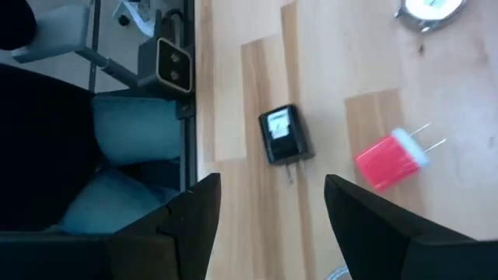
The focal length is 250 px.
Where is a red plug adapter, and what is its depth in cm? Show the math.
Position in the image: (391, 159)
Edge pixels: (390, 135), (413, 172)
Apparent span = sqrt((413 - 390)^2 + (172 - 135)^2) = 44 px
Real span: about 2.6 cm
Depth = focal length * real span / apparent span = 250 * 2.6 / 44 = 14.8 cm
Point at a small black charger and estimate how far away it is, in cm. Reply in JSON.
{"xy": [282, 134], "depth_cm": 18.1}
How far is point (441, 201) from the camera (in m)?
0.161
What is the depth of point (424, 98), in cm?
17.3
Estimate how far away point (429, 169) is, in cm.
16.6
